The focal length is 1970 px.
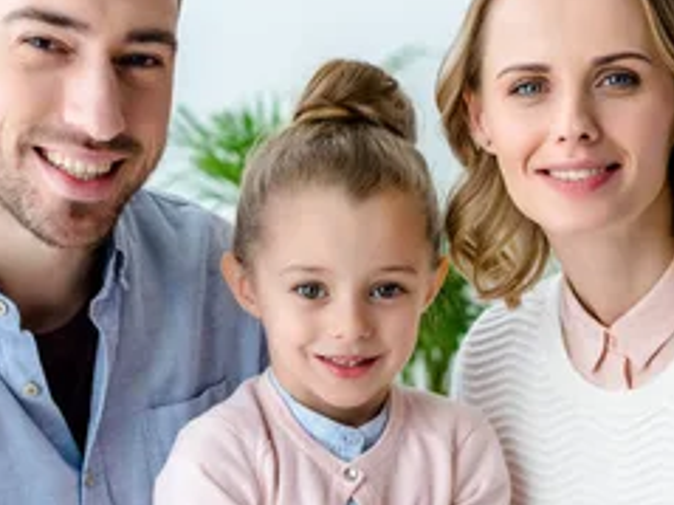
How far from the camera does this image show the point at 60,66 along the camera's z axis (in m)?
2.19

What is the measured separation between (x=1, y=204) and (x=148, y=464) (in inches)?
13.1

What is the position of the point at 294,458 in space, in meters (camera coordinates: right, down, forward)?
(-0.04, 0.22, 2.06)

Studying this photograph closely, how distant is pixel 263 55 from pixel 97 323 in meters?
2.34

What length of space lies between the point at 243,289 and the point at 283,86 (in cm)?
236

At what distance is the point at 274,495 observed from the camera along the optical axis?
6.68ft

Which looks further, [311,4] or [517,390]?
[311,4]

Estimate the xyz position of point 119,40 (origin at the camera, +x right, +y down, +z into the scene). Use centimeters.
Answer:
(-24, -23, 218)

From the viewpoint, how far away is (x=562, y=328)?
2.22m

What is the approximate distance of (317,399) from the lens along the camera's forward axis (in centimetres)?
211

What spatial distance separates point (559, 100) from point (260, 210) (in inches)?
13.4

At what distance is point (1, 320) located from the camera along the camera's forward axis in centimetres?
216

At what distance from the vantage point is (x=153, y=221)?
2.42 metres

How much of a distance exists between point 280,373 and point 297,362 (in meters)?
0.04

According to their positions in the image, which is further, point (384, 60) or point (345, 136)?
point (384, 60)

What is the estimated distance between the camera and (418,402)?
7.05 ft

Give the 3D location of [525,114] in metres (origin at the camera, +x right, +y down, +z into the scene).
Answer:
(0.20, -0.15, 2.13)

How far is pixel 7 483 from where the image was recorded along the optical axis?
2.14m

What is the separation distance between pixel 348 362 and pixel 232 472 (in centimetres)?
17

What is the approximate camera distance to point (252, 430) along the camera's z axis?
2072 millimetres

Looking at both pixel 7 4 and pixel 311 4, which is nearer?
pixel 7 4
